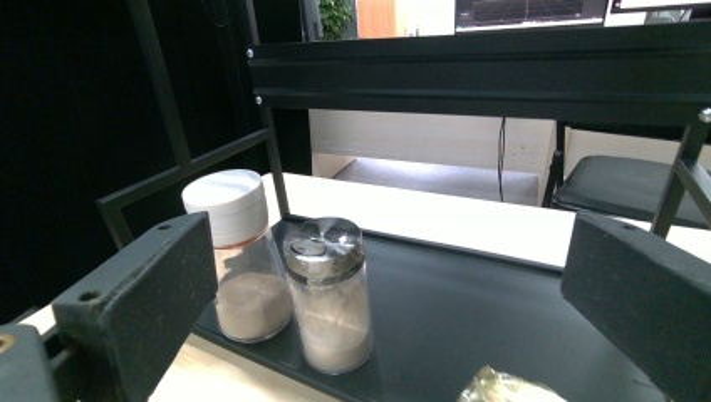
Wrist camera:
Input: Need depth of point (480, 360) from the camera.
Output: 301 millimeters
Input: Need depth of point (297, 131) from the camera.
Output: 1723 millimeters
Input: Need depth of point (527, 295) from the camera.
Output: 362 millimeters
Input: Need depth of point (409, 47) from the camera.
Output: 326 millimeters
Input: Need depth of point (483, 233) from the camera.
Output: 489 millimeters
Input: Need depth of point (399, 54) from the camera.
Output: 333 millimeters
